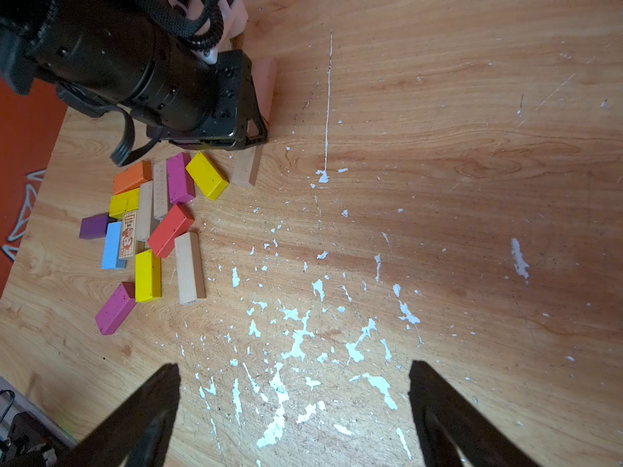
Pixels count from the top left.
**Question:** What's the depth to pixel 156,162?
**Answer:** Roughly 37cm.

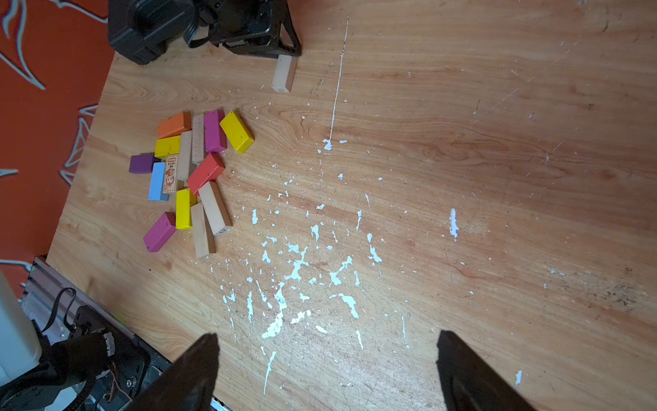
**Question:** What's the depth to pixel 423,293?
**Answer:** Roughly 27cm.

